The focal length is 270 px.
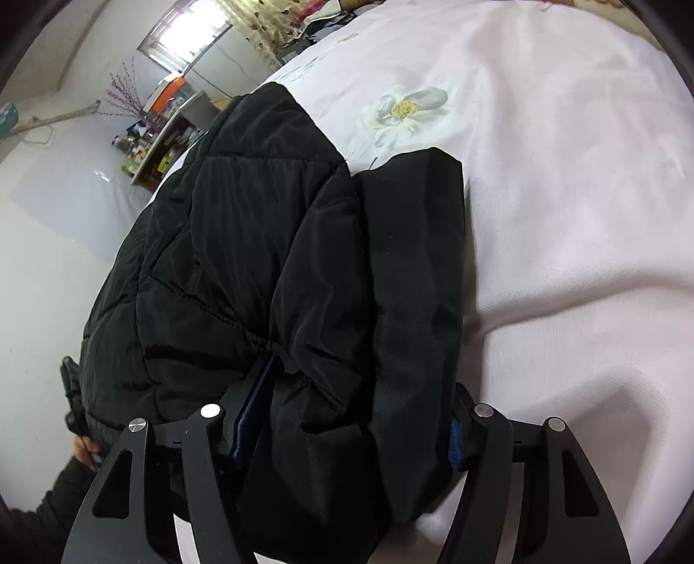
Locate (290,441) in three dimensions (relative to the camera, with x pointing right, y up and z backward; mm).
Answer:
(-16, -46, -72)

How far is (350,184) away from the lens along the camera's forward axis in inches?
4.14

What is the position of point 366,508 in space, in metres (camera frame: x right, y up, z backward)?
(0.007, -0.069, -0.064)

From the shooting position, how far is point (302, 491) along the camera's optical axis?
0.065m

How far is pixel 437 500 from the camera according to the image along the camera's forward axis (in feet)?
0.249

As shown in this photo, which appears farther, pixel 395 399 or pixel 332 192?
pixel 332 192

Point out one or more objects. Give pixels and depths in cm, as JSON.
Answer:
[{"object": "shelf", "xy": [152, 148], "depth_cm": 124.3}]

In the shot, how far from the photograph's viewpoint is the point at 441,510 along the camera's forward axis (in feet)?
0.240

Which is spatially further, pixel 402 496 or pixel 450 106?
pixel 450 106

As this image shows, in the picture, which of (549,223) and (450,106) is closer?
(549,223)

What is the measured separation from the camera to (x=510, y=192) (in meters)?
0.104

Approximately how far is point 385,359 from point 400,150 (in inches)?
5.71

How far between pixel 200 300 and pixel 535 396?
5.95 inches

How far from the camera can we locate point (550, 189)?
91 millimetres

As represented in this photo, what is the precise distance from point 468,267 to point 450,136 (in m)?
0.095

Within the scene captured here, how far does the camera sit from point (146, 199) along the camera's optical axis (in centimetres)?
146.3

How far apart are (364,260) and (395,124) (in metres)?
0.148

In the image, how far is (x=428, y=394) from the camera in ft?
0.235
